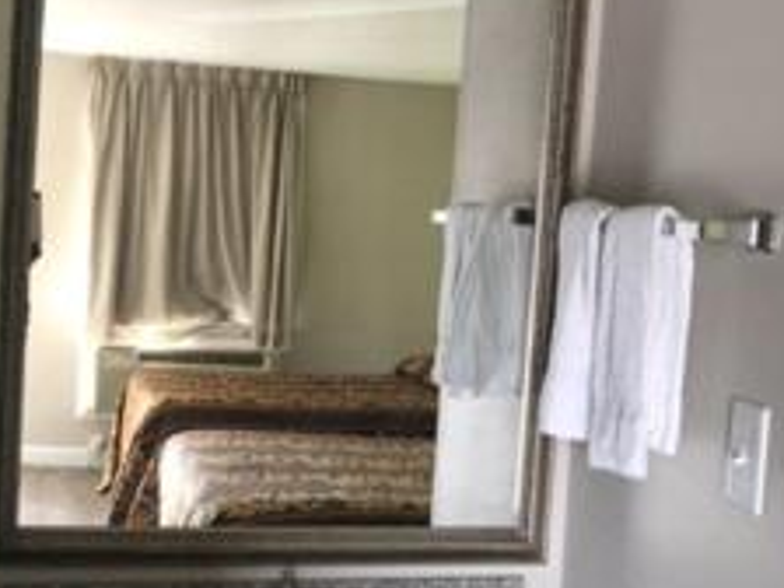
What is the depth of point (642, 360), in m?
1.728
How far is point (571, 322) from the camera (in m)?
1.868
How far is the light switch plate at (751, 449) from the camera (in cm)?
156.8
